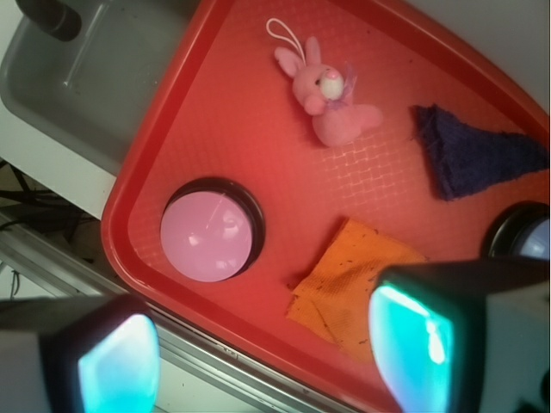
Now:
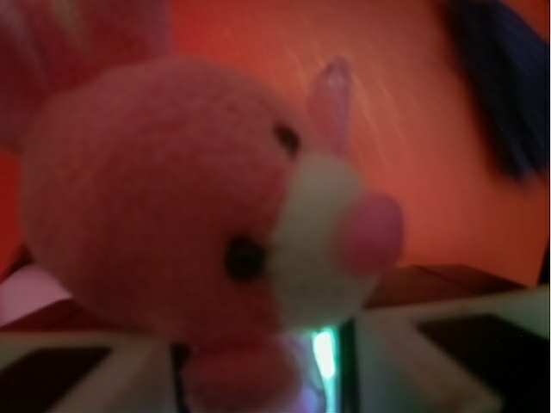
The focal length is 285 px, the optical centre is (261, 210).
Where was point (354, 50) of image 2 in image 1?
[384, 131]
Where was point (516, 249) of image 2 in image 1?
[453, 248]
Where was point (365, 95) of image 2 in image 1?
[385, 152]
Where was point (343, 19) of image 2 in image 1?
[383, 117]
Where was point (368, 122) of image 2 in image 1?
[385, 165]
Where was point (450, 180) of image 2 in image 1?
[420, 202]
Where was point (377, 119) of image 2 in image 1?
[389, 164]
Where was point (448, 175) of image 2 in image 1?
[419, 199]
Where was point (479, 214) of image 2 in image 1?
[433, 224]
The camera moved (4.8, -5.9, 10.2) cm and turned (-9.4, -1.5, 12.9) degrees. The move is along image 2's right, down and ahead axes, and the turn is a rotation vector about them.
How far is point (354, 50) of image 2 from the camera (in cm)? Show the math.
In image 1: (384, 131)
Lens distortion: too large to triangulate
Estimated depth ≈ 9.5 cm
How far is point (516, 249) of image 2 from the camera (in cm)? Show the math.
In image 1: (453, 248)
Lens distortion: too large to triangulate
Estimated depth ≈ 11.7 cm
